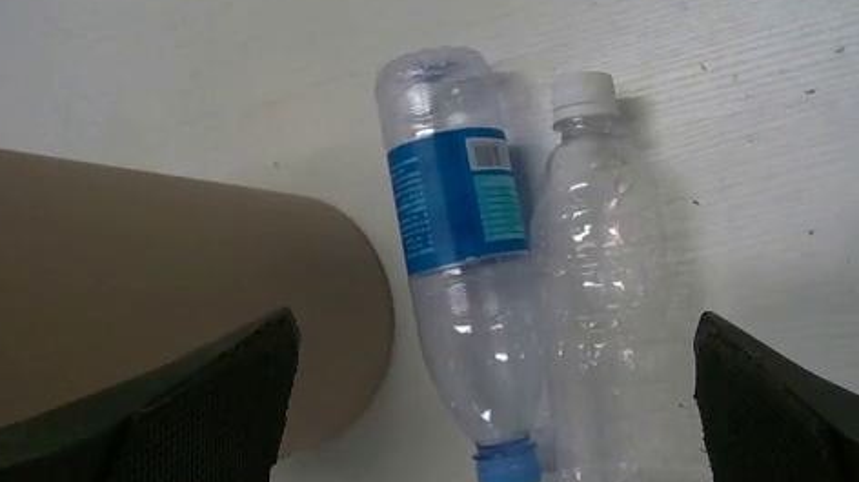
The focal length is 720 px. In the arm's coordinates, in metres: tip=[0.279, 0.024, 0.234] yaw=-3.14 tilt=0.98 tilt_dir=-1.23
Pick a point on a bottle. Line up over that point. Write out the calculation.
Bottle: at (454, 180)
Spot straight below the gripper: (709, 286)
Offset right in the picture ≈ -0.111 m
Offset up in the picture ≈ 0.050 m
Picture right, in the arm's axes = (cos(yaw), sin(yaw)) = (cos(-3.14), sin(-3.14)) = (-1.000, -0.002)
Picture up, in the arm's axes = (-sin(yaw), cos(yaw)) = (0.002, -1.000)
Move = offset right × picture right + offset up × picture up = -0.111 × (-1.000, -0.002) + 0.050 × (0.002, -1.000) = (0.111, -0.050) m
Target = tip + move = (0.279, 0.024) + (0.111, -0.050) = (0.390, -0.026) m
Distance to move = √(0.111² + (-0.050)²) = 0.122 m
Lined up to begin with (within 0.02 m)? 0.122 ≥ 0.02, so no
